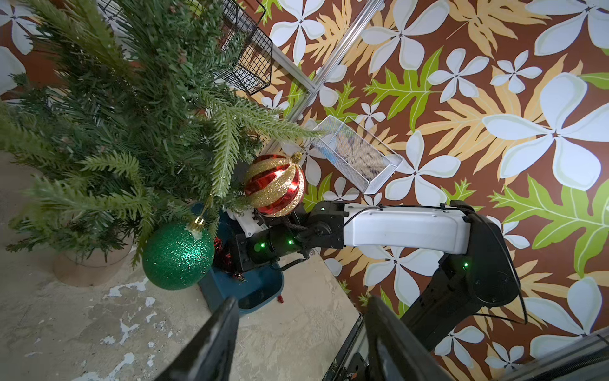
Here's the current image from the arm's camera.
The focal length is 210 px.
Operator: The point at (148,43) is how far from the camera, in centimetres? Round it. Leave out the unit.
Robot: 17
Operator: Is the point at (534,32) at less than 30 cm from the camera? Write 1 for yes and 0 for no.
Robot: 0
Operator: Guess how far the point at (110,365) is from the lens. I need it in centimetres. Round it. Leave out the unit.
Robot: 27
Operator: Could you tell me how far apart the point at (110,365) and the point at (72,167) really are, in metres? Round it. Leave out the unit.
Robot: 0.25
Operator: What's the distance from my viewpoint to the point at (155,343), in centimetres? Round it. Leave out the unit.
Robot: 31
